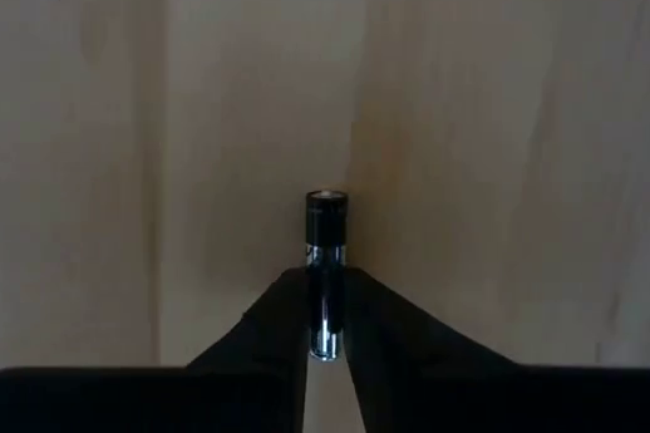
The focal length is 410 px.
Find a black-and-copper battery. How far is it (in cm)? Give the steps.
Pixel: (326, 202)
Edge pixels: (326, 191), (326, 360)
Size in pixels = 360 - 191 = 169 px
Actual size ≈ 4.2 cm
Distance from the camera = focal length * actual size / size in pixels = 410 * 4.2 / 169 = 10.2 cm
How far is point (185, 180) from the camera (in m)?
0.101
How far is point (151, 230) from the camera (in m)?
0.104
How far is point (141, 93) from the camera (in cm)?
9.7
